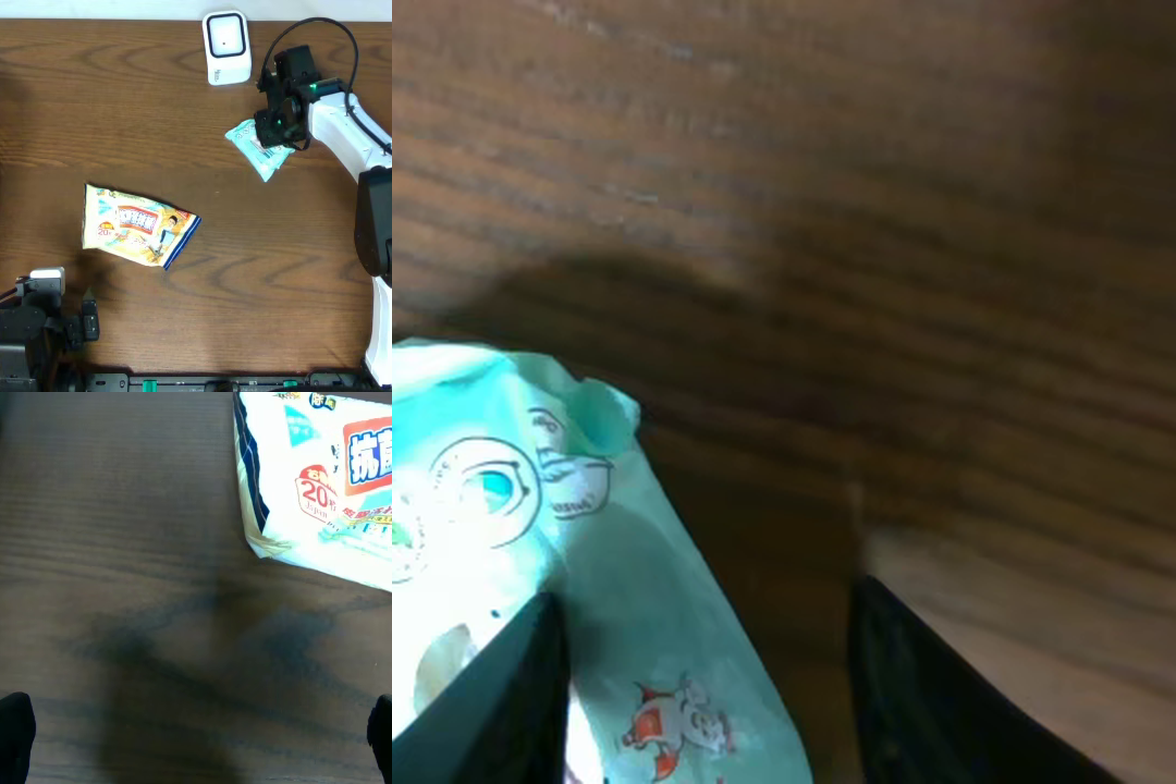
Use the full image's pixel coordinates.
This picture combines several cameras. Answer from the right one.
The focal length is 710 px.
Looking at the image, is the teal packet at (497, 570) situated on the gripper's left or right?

left

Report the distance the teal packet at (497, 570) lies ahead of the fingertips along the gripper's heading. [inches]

0.2

